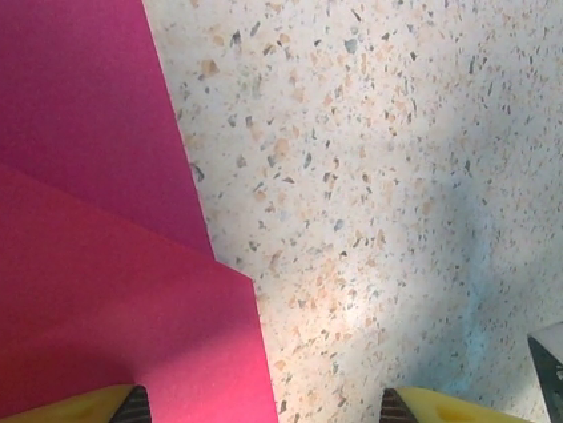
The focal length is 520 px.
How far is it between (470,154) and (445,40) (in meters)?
0.04

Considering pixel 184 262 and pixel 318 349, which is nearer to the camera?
pixel 184 262

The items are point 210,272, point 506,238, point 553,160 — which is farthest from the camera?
point 553,160

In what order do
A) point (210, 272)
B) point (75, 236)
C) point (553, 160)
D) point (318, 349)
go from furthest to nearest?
point (553, 160) → point (318, 349) → point (210, 272) → point (75, 236)

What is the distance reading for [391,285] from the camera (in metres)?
0.15

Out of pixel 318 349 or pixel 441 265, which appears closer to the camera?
pixel 318 349

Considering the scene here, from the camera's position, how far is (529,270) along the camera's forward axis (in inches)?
9.10

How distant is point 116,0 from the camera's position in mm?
81

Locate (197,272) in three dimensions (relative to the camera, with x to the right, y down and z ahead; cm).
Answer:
(-1.6, 1.2, 10.0)

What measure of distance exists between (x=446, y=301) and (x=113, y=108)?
13.5 centimetres

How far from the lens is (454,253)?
0.18 m

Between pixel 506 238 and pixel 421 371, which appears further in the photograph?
pixel 506 238

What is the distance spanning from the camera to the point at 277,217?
4.52 inches

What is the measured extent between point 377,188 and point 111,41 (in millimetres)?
82

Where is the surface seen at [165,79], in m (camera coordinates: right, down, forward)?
(-0.020, -0.023, 0.090)

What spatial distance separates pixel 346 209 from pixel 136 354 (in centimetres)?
6.4

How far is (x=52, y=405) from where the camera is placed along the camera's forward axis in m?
0.08

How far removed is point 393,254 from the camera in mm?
150

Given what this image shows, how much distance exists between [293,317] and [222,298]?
24mm

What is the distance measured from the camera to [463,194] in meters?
0.18

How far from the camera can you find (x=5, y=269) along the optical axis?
74 millimetres

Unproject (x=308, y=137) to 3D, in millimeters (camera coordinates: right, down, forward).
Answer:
(6, -17, 118)

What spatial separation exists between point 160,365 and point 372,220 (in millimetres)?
70
